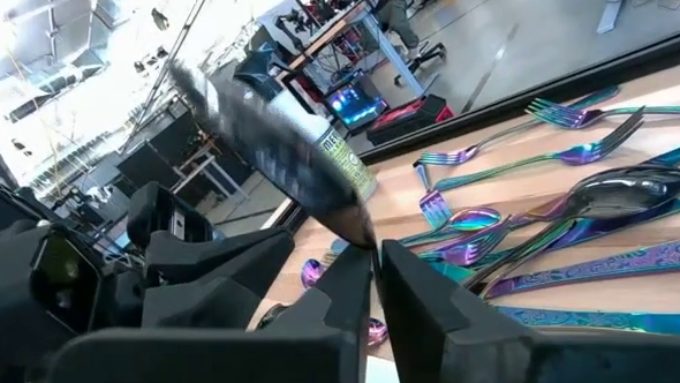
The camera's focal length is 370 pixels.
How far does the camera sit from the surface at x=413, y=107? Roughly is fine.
191 cm

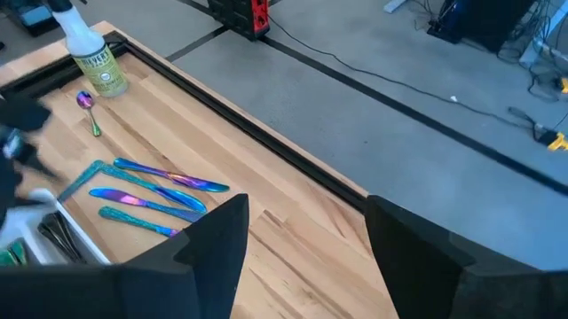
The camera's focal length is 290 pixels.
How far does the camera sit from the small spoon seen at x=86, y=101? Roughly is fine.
64 cm

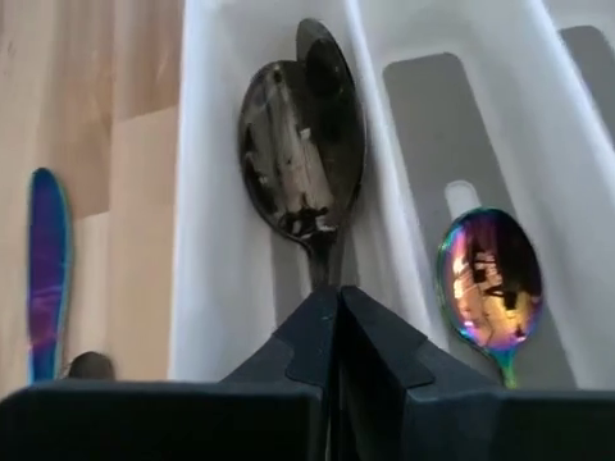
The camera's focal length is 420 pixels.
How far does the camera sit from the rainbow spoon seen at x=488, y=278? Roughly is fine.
13 cm

